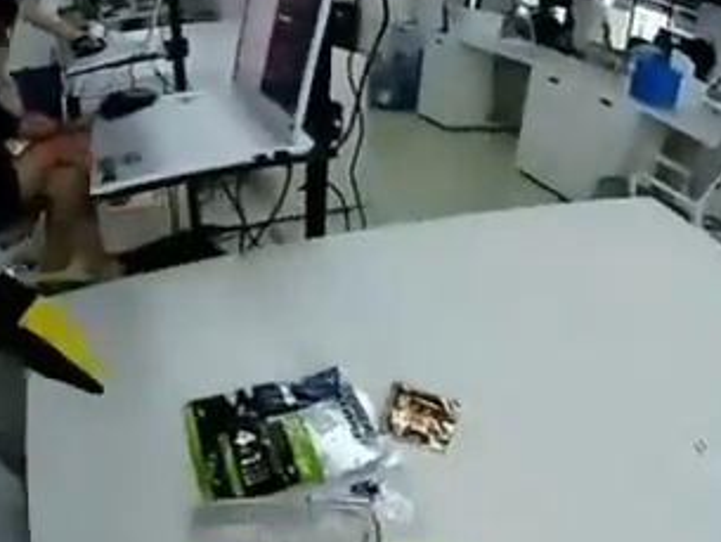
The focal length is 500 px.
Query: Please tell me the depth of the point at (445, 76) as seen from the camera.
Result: 351.0 cm
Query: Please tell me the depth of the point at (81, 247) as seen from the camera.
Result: 169.5 cm
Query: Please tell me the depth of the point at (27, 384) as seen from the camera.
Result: 40.7 cm
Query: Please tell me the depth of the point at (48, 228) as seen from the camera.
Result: 154.1 cm
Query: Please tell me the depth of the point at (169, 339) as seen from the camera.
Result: 47.8 cm
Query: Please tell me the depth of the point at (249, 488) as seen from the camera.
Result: 34.1 cm
